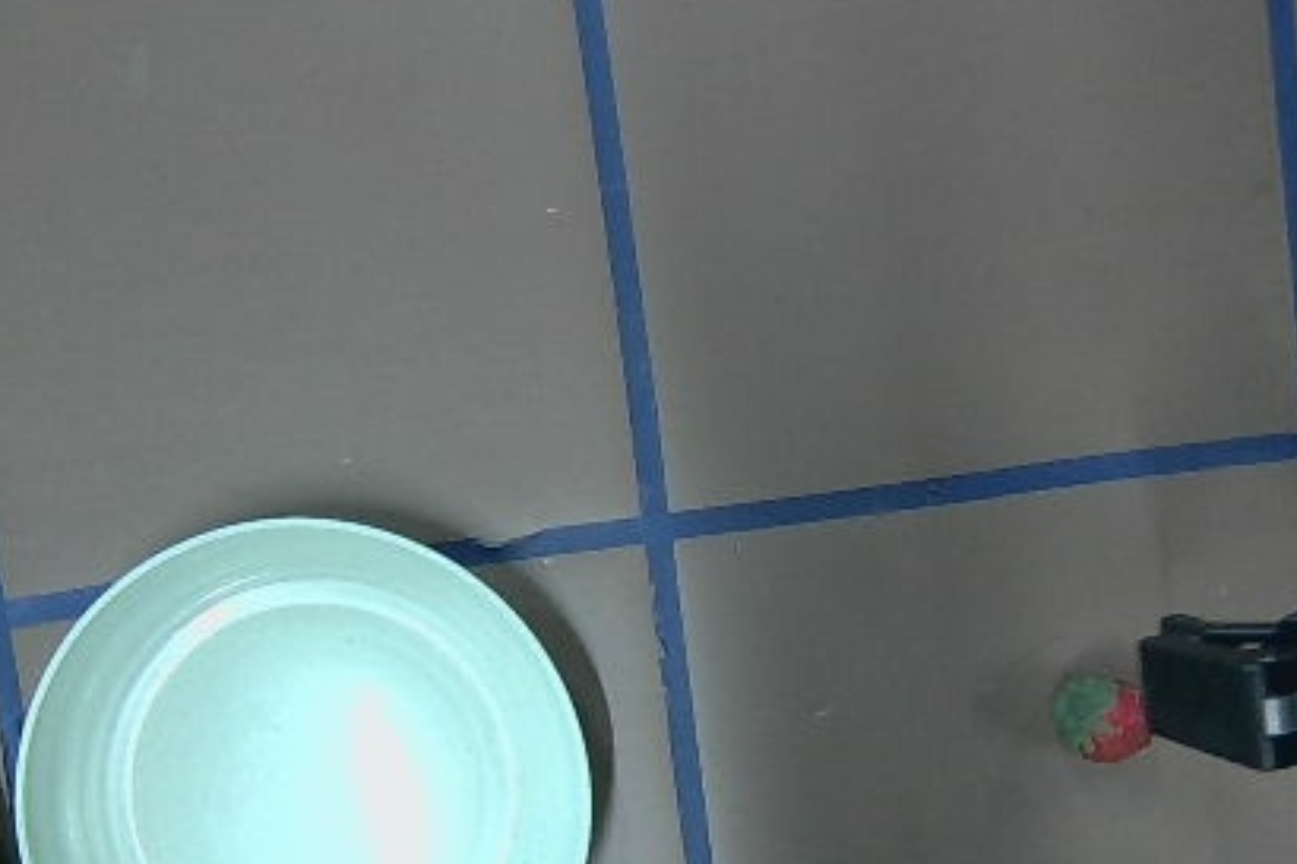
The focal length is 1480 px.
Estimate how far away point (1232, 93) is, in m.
0.513
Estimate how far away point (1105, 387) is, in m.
0.521
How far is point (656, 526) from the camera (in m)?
0.522
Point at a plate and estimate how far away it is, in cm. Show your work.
Pixel: (295, 720)
Endpoints: (17, 790), (589, 799)
Size in the image = sqrt((589 - 17)^2 + (799 - 790)^2) = 572 px
True size ≈ 19.4 cm
Depth = focal length * true size / size in the image = 1480 * 19.4 / 572 = 50.2 cm
